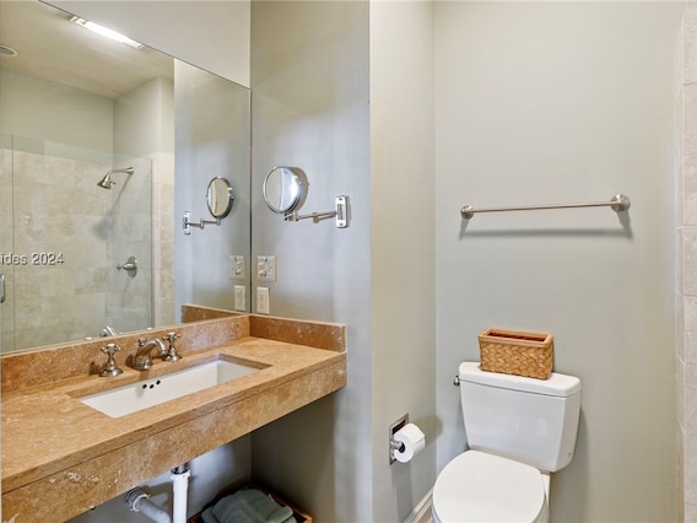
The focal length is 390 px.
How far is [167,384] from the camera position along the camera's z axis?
137cm

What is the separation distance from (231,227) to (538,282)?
4.44 ft

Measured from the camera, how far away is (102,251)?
134 centimetres

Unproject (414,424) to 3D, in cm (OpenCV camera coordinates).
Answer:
(28, 70, 167)

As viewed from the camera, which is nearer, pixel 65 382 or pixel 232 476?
pixel 65 382

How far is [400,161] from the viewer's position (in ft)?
5.12

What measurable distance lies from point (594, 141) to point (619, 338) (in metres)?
0.77

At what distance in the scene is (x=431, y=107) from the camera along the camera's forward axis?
5.94 ft

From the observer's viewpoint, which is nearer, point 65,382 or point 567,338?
point 65,382

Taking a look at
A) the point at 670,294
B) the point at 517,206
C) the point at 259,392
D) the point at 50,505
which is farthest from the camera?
the point at 517,206

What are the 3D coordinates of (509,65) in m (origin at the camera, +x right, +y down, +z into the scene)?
(0.70, -0.85, 1.66)

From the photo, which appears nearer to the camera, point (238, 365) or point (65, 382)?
point (65, 382)

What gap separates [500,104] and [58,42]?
163 cm

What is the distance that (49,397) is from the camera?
1074 mm

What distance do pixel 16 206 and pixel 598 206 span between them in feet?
6.36

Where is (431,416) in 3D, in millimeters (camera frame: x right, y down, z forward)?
(390, 729, 1812)

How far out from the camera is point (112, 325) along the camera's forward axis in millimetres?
1360

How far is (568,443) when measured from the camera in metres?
1.43

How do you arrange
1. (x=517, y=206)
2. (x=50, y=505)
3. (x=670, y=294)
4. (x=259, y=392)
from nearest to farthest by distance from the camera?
1. (x=50, y=505)
2. (x=259, y=392)
3. (x=670, y=294)
4. (x=517, y=206)

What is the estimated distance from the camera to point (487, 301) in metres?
1.71

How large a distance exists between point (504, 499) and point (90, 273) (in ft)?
5.06

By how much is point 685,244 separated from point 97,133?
6.49 feet

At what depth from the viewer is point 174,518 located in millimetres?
1249
